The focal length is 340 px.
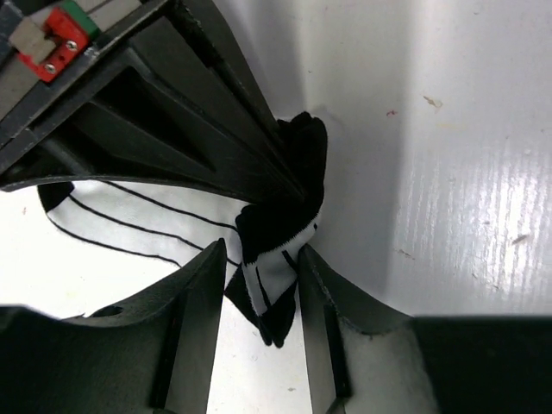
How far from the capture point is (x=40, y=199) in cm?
22.5

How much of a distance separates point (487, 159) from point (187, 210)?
13.7 centimetres

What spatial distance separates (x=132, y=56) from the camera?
3.33 inches

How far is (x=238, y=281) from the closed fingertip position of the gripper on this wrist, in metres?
0.025

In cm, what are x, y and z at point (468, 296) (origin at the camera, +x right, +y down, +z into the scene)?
(7.7, 3.4, 13.2)

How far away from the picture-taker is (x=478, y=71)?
11.6 cm

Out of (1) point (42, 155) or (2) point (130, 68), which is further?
(1) point (42, 155)

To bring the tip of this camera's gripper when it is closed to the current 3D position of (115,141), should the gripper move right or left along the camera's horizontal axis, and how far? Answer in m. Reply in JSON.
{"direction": "left", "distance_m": 0.051}

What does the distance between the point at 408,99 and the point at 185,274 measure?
0.334 feet

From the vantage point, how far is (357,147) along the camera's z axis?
5.42 inches

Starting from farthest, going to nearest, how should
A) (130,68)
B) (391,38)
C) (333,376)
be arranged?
(391,38) > (130,68) > (333,376)

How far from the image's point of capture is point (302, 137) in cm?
13.4

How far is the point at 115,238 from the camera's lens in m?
0.204

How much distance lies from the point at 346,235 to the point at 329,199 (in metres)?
0.017

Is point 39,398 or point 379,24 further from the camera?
point 379,24

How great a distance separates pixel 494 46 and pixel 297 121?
7.3 centimetres

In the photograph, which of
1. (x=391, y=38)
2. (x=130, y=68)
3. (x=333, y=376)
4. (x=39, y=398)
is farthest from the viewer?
(x=391, y=38)

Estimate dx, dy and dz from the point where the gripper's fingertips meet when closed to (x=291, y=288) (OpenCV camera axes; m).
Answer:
(0.014, 0.018, 0.001)

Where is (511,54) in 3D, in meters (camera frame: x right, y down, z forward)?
(0.079, -0.052, 0.112)

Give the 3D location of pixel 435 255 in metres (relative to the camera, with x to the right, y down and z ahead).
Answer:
(0.064, 0.019, 0.134)

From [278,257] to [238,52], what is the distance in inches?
3.14

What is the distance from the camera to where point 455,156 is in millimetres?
124

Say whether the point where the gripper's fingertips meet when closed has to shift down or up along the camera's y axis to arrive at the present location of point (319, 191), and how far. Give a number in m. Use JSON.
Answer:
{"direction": "up", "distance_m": 0.025}

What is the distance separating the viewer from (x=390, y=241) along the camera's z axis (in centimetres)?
14.0

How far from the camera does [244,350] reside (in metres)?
0.182

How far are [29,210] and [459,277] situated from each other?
0.264 meters
